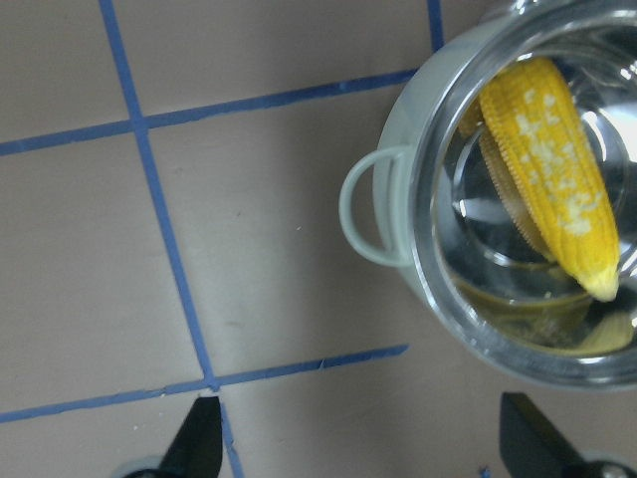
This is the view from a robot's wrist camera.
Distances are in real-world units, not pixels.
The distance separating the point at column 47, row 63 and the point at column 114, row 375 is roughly 10.8 inches.
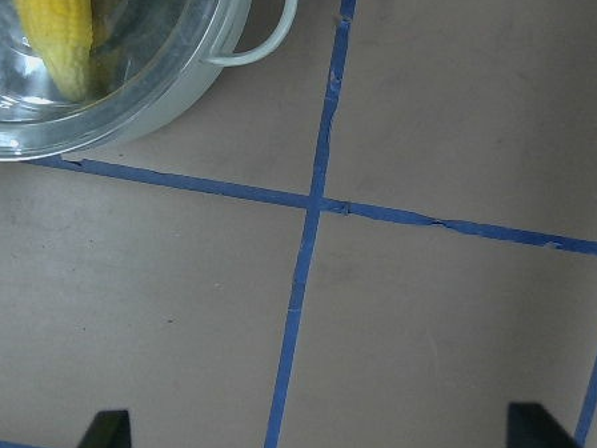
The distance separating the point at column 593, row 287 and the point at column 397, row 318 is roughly 5.8 inches.
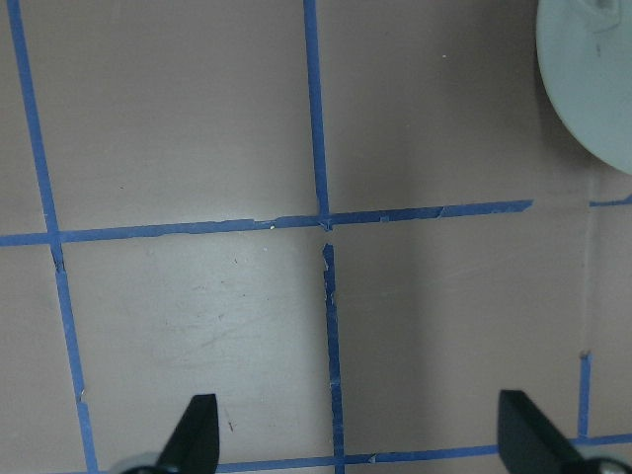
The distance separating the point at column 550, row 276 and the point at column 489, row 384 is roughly 4.7 inches.
